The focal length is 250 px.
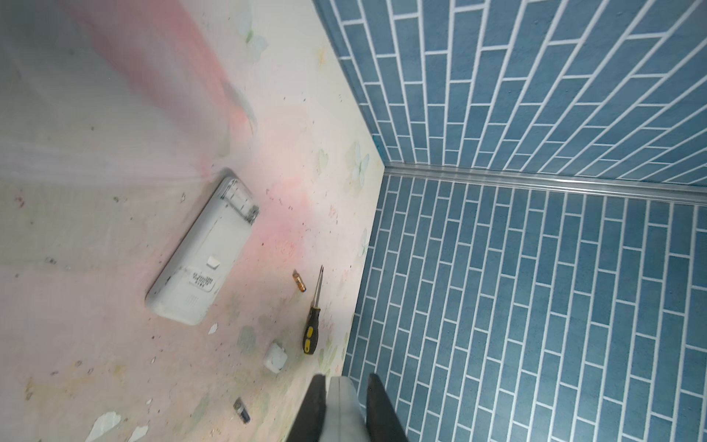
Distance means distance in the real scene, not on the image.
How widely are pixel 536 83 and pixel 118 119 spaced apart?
0.548 metres

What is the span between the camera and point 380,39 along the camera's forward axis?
15.74 inches

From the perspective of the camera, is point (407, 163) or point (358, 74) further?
point (407, 163)

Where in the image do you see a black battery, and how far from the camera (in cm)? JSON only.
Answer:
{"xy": [241, 410], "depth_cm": 33.1}

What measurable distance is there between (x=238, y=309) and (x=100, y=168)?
190mm

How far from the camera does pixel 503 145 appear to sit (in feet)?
1.932

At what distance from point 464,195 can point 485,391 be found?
0.521 m

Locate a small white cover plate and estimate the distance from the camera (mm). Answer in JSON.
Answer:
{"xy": [275, 357], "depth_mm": 382}

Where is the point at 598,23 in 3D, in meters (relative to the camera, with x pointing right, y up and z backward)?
(0.311, 0.249, -0.304)

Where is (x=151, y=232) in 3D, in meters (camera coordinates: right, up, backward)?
(-0.154, 0.007, -0.199)

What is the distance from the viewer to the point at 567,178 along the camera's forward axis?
25.78 inches

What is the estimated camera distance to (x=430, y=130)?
605 mm

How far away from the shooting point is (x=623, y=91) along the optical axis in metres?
0.379

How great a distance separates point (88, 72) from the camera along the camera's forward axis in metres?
0.151

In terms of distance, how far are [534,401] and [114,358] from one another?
85.6 cm

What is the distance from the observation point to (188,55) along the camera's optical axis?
20.1 centimetres

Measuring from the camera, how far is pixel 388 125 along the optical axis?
2.056ft

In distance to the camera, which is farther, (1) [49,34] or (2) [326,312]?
(2) [326,312]

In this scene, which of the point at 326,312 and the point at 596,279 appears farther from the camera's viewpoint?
the point at 596,279
